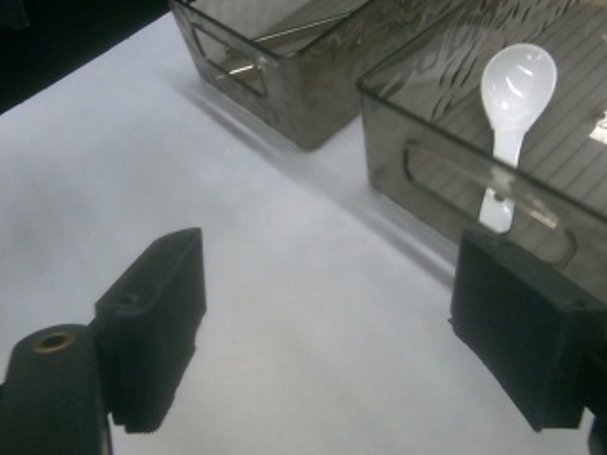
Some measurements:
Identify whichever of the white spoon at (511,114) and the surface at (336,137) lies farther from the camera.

I'd go with the surface at (336,137).

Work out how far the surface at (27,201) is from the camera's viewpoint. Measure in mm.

Around 312 mm.

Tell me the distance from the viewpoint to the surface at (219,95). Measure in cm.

About 34.1 cm.

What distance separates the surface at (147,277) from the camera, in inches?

It's roughly 2.9 in from the lens.

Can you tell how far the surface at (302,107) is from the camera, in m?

The camera is 0.255 m from the surface at (302,107).

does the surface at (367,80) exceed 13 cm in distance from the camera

Yep

